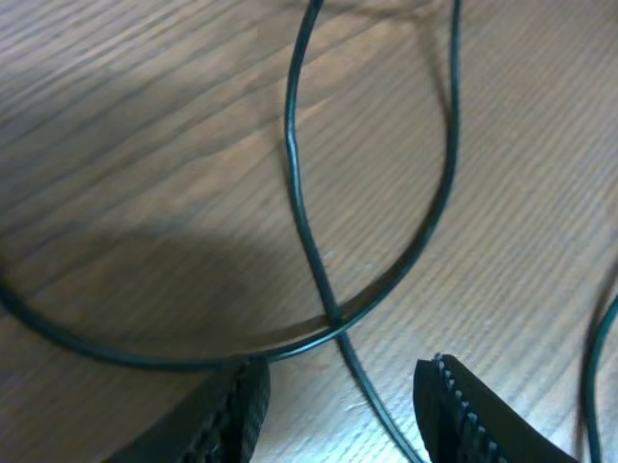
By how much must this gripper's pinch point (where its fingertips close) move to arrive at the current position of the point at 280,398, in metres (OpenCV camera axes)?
(-0.018, 0.032, 0.071)

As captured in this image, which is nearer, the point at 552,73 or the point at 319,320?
the point at 319,320

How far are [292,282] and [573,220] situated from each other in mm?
143

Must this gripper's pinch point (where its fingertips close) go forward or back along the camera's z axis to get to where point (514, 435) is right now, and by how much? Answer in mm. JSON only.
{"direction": "back", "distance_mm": 36}

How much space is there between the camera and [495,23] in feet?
0.763

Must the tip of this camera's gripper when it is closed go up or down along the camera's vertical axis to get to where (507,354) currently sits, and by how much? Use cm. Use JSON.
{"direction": "down", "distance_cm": 2.0}

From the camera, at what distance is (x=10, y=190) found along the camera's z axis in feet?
0.601

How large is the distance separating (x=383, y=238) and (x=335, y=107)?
7.0cm

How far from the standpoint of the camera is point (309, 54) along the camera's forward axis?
21.5cm

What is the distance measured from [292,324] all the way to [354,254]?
0.134 feet

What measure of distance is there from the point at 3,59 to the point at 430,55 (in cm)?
20.6

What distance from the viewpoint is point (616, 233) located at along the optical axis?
0.199 metres

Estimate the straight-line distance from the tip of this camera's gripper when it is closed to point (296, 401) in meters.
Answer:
0.080

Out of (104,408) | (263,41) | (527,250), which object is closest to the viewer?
(104,408)

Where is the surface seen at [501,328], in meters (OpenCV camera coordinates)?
(0.086, 0.044, 0.180)

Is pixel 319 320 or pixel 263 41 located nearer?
pixel 319 320

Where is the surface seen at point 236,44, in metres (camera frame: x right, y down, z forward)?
(-0.036, -0.094, 0.213)

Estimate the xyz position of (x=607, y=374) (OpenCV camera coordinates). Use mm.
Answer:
(135, 65, 177)

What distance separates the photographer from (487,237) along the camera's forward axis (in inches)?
7.59

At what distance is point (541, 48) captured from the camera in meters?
0.230

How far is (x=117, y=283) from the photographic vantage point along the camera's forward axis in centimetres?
17.5

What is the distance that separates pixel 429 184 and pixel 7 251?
0.599ft

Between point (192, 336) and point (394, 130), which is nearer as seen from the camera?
point (192, 336)

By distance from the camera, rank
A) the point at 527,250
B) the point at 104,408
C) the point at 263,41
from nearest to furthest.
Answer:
1. the point at 104,408
2. the point at 527,250
3. the point at 263,41

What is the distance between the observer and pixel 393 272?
184 mm

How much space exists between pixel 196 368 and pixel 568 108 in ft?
0.752

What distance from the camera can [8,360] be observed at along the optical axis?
0.538ft
